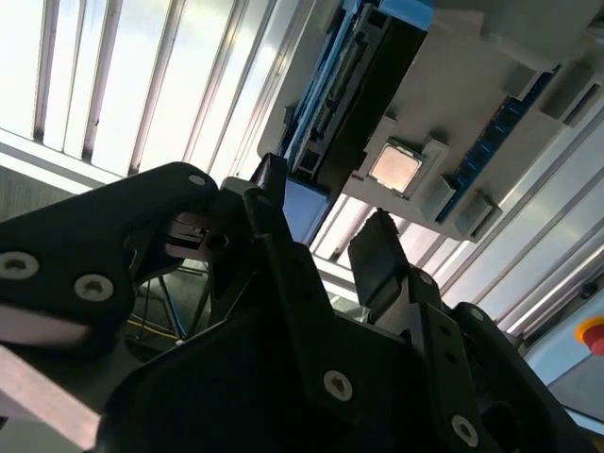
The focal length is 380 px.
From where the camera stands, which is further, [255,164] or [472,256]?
[472,256]

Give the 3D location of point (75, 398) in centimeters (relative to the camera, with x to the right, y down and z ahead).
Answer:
(-3.4, 2.7, 5.6)

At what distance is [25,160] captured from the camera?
0.320 meters

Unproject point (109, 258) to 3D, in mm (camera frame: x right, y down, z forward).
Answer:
(-36, 6, 70)

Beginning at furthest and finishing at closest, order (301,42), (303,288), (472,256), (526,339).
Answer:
(526,339), (472,256), (301,42), (303,288)

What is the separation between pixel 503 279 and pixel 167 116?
35.2 cm

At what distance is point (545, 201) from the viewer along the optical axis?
32.9 centimetres

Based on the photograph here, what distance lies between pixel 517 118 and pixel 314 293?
247mm

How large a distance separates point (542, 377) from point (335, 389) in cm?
44.0

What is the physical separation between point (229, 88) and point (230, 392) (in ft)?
0.867

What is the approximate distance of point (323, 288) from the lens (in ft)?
0.280

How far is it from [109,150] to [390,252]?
279 mm

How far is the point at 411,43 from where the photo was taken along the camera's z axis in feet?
0.415

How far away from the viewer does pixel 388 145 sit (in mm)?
290

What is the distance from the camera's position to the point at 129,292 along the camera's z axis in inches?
2.61

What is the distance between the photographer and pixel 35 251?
0.064 m

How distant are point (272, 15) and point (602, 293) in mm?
378

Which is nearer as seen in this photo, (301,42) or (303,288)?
(303,288)

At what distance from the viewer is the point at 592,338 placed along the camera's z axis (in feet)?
1.145

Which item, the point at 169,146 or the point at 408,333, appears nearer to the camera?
the point at 408,333

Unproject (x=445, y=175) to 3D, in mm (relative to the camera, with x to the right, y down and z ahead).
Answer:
(120, -41, 307)

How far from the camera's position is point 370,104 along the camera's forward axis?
13.8 centimetres

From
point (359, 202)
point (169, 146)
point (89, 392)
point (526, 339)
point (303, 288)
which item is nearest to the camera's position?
point (89, 392)
